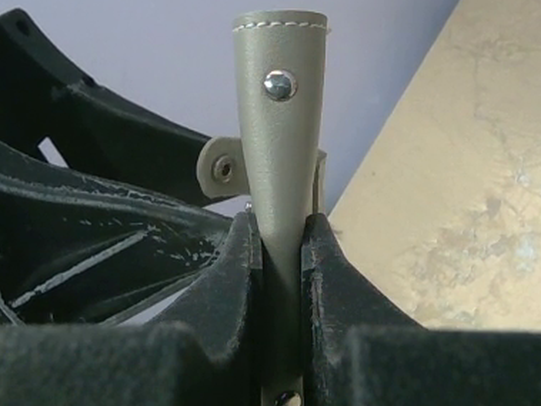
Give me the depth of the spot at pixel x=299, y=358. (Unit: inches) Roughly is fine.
5 in
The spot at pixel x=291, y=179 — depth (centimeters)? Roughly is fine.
12 cm
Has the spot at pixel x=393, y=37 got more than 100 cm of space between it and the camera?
No
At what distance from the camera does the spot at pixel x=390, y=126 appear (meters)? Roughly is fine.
0.61 m
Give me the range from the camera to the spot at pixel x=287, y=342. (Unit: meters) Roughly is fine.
0.12 m
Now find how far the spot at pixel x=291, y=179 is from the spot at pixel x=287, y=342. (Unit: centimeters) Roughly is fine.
3 cm
